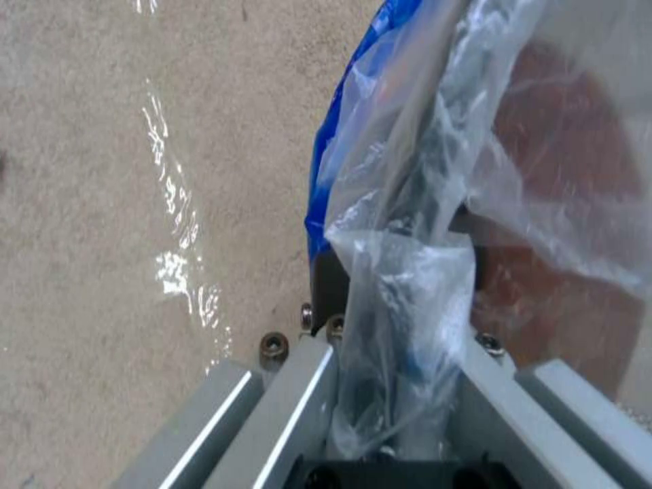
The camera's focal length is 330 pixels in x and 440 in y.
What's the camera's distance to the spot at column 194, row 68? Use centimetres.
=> 39.7 centimetres
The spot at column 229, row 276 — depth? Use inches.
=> 16.3 inches
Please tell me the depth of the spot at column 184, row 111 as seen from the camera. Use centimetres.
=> 39.6 centimetres
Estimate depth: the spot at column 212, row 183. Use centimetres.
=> 40.6 centimetres
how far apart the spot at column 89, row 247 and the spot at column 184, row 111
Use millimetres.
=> 161 millimetres
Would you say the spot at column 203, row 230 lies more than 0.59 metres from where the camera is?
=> no
